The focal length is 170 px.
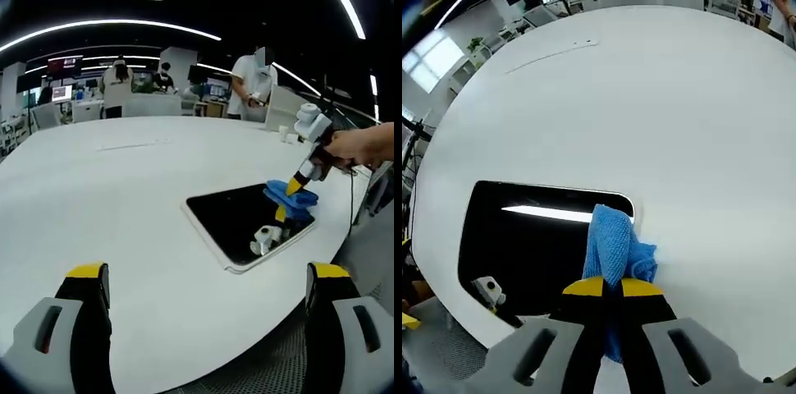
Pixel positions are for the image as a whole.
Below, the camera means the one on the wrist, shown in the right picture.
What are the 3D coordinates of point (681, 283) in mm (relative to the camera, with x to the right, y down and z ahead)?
(64, 67, 111)

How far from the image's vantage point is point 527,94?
0.233 meters

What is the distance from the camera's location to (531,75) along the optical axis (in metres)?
0.257

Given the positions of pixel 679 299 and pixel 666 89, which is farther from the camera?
pixel 666 89

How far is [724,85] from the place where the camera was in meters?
0.153

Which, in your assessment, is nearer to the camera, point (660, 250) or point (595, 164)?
point (660, 250)

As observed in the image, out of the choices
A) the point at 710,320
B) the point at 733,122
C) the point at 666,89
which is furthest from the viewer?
the point at 666,89

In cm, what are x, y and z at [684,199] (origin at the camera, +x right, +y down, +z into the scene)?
(7.0, 0.1, 13.0)

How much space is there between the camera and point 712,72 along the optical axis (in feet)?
0.537

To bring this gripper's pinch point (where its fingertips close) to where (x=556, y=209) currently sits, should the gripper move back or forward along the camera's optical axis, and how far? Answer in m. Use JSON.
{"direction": "forward", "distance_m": 0.025}

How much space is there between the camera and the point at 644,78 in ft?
0.601

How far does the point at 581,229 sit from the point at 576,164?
0.064 meters

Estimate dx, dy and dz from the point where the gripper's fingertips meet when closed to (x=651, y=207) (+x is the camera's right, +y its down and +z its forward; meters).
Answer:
(0.029, -0.049, 0.008)

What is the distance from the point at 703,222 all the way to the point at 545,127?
0.196 meters

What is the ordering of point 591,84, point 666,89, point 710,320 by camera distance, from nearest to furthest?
1. point 710,320
2. point 666,89
3. point 591,84

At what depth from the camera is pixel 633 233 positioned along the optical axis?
11.1 centimetres

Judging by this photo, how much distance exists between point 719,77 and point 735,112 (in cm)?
7.7

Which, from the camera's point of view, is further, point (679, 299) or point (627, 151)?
point (627, 151)

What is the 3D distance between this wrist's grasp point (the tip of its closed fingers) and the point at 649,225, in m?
0.045

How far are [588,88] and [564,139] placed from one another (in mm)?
88

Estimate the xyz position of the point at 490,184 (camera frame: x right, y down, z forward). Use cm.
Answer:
(-13.6, -1.7, 18.5)

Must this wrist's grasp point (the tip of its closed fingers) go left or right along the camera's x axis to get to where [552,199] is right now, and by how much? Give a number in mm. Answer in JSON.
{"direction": "left", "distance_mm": 56}

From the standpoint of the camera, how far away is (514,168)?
0.183m

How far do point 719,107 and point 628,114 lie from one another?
0.368 feet

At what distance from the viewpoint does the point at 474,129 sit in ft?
0.818

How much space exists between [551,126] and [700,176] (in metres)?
0.171

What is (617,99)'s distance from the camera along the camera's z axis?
7.08 inches
